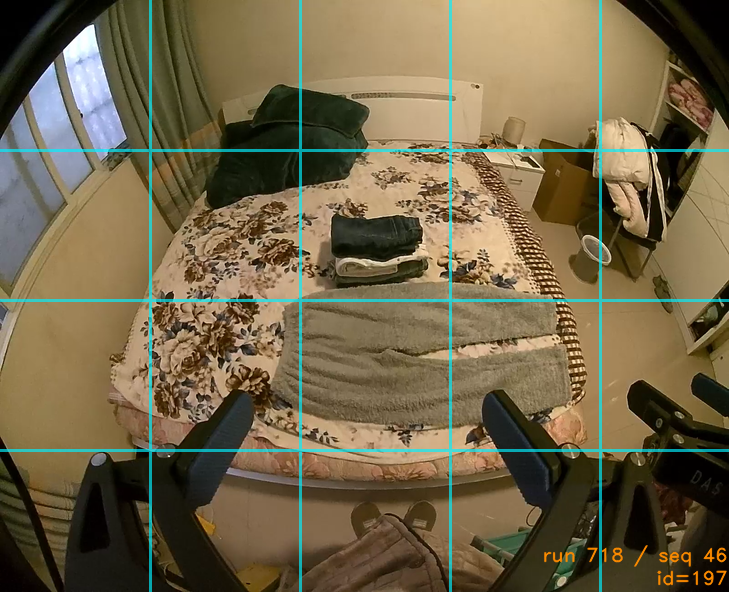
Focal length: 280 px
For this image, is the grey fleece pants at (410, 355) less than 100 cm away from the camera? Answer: Yes.
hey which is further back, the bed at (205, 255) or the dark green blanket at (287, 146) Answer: The dark green blanket is further.
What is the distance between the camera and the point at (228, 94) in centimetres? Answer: The depth is 125 cm.
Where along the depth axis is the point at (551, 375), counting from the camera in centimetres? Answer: Depth: 64 cm.
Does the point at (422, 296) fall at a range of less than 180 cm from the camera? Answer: Yes.
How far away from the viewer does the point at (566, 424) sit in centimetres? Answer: Roughly 59 cm.
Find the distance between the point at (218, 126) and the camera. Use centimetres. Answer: Around 142 cm.
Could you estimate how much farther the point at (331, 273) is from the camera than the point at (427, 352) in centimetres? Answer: I'd say 17 cm.
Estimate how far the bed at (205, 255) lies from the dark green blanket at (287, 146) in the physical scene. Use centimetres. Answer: That's roughly 66 cm.
